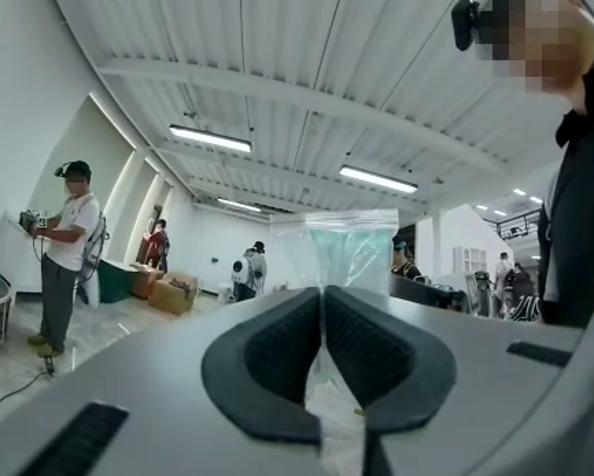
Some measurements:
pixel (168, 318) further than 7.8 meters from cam No
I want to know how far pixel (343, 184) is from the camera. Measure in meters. Estimated at 3.819 meters.
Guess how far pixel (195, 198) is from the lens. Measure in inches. About 214.9 inches from the camera.
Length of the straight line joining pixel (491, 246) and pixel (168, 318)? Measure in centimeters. The distance is about 728.2 centimeters.
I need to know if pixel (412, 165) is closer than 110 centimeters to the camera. No
